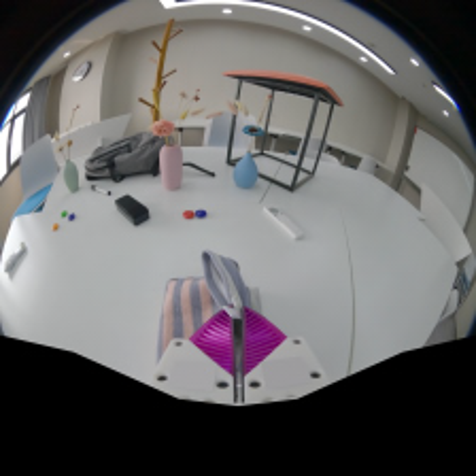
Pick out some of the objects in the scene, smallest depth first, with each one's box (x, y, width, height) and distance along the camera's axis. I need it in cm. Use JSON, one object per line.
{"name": "black case", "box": [115, 196, 34, 29], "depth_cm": 43.5}
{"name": "pink vase", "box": [159, 144, 24, 47], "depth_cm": 50.9}
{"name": "white remote control", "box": [264, 206, 40, 34], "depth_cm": 51.2}
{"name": "gray backpack", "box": [85, 132, 81, 51], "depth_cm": 59.1}
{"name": "blue vase", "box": [234, 153, 23, 36], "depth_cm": 60.7}

